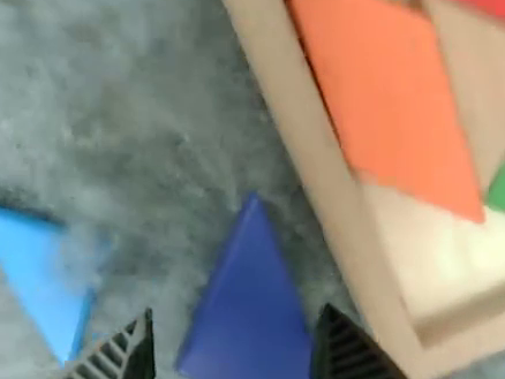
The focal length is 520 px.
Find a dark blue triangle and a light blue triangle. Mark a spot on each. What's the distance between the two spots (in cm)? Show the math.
Dark blue triangle: at (254, 317), depth ≈ 12.4 cm
Light blue triangle: at (34, 277), depth ≈ 12.3 cm
Difference across the image ≈ 5.3 cm
Depth difference = 12.4 − 12.3 = 0.1 cm
Straight-line distance = √(difference across the image² + depth difference²) = √(5.3² + 0.1²) = 5.3 cm
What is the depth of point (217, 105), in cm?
12.1
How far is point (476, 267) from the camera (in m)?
0.13
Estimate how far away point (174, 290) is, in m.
0.13
